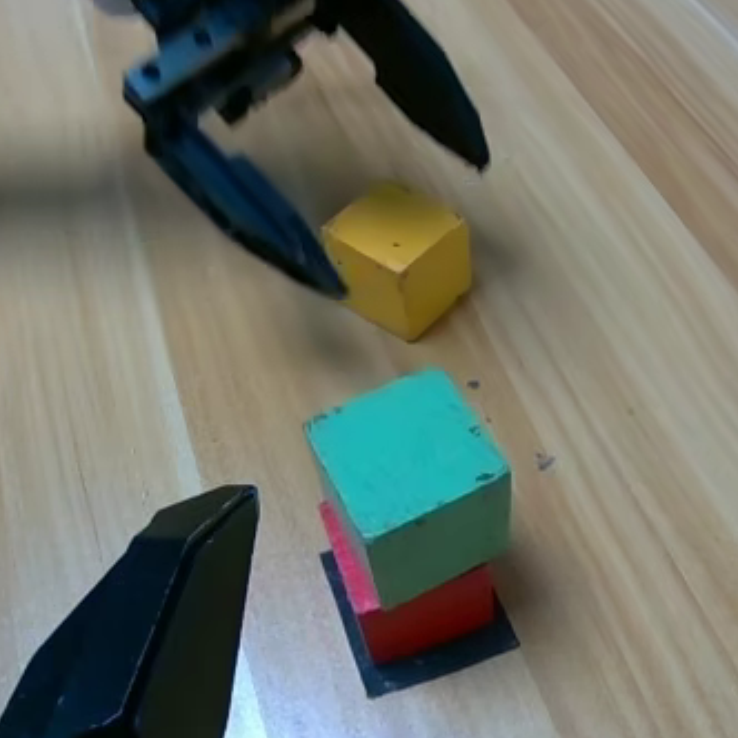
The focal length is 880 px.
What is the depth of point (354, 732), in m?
0.26
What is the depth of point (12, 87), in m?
0.46
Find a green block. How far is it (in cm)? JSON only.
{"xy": [412, 467], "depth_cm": 21.4}
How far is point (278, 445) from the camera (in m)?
0.32
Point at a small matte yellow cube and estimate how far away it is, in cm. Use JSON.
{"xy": [396, 245], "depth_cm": 31.9}
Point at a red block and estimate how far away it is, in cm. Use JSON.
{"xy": [447, 612], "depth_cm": 25.5}
